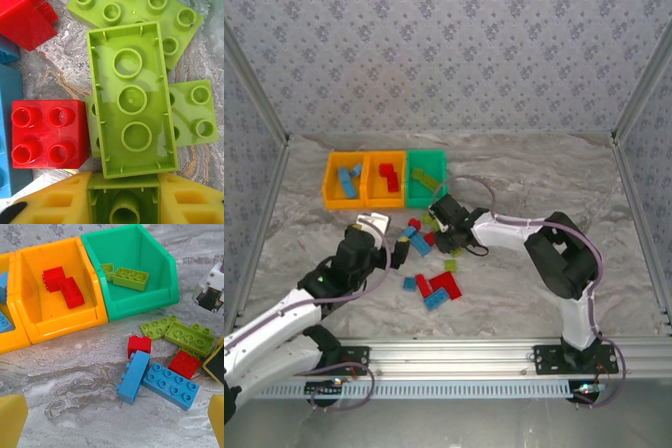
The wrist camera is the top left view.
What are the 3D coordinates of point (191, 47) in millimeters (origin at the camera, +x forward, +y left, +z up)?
(97, -43, 36)

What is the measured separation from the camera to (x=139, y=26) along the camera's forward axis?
0.08 m

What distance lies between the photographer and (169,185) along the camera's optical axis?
7.2 cm

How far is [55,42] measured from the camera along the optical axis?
0.342 ft

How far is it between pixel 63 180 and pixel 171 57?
7.7 centimetres

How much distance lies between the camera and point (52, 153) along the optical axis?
8.2 cm

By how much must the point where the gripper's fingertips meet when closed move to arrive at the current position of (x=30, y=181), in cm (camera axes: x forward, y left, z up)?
(0.8, 5.1, -0.2)

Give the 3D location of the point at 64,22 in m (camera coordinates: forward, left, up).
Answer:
(0.104, 0.027, 0.051)

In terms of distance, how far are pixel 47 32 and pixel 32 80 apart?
0.090 ft

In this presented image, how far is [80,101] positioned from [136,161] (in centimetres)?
3.8

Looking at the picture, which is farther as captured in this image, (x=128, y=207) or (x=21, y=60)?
(x=21, y=60)

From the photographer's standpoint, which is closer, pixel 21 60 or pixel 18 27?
pixel 18 27

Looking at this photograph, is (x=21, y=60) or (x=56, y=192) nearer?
(x=56, y=192)

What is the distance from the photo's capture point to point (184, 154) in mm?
97

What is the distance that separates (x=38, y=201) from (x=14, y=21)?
0.241 ft

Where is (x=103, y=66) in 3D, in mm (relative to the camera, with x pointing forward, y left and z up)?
(84, 4, 21)

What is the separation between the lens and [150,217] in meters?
0.08

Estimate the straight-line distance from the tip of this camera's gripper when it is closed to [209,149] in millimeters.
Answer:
49

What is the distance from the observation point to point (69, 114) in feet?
0.26

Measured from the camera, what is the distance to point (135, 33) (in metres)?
0.08

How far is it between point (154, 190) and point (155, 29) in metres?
0.07

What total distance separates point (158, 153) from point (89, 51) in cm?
5.4

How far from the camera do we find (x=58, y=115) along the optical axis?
8.4 centimetres

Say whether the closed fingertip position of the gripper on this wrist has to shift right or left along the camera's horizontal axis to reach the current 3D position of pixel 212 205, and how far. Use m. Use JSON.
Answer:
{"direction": "right", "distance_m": 0.027}
